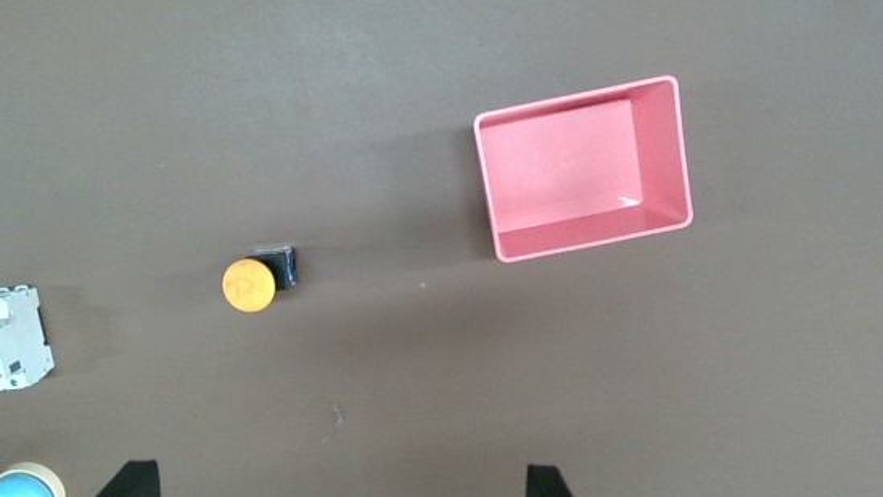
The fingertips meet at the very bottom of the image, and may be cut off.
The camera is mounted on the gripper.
gripper tip distance to the yellow button - 29.7 cm
tool tip to the pink bin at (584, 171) - 40.6 cm
